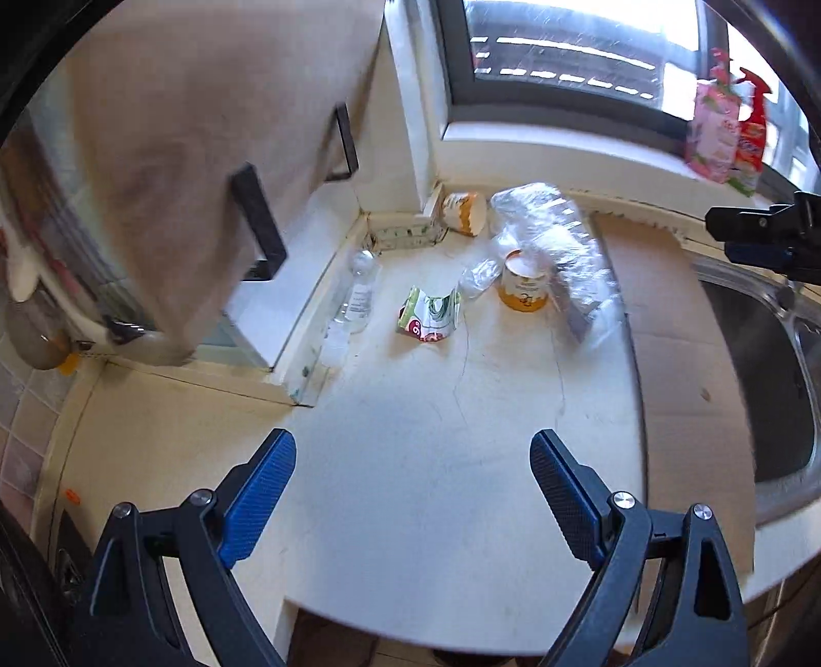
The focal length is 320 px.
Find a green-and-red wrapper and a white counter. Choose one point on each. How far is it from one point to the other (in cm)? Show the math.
Green-and-red wrapper: pixel (429, 321), depth ~ 33.3 cm
White counter: pixel (411, 462), depth ~ 25.3 cm
Gap in the image plane ~ 12.5 cm
Depth gap = 33.3 - 25.3 = 8.0 cm
Straight-line distance = sqrt(gap in the image plane**2 + depth gap**2) = sqrt(12.5**2 + 8.0**2) = 14.8 cm
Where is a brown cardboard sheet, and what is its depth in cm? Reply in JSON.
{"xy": [667, 349], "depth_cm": 25.8}
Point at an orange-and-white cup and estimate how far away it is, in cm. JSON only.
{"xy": [524, 288], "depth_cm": 30.5}
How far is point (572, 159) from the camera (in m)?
0.362
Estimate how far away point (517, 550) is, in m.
0.195
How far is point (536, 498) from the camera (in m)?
0.216
